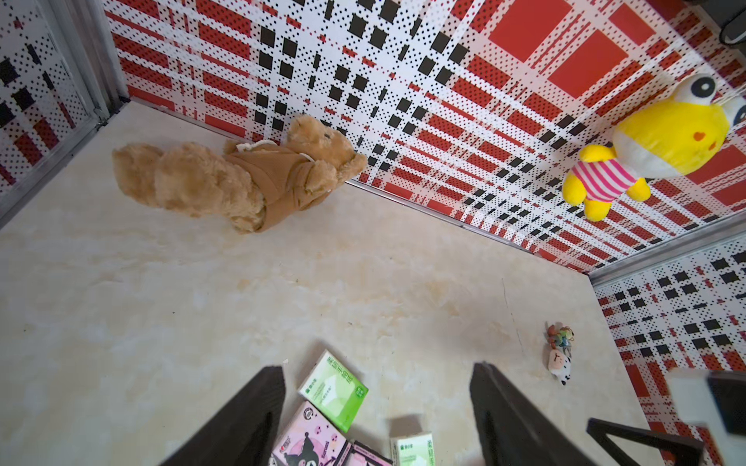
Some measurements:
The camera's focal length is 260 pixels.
<question>What's the left-right separation from the fingertips to the brown plush bear near (241, 177)?</question>
<answer>Centering the tool tip on the brown plush bear near (241, 177) calls for a sideways translation of 6.0in left.</answer>
<question>Estimate the camera's range to the brown plush bear near (241, 177).</question>
<answer>The brown plush bear near (241, 177) is at a depth of 11.7in.</answer>
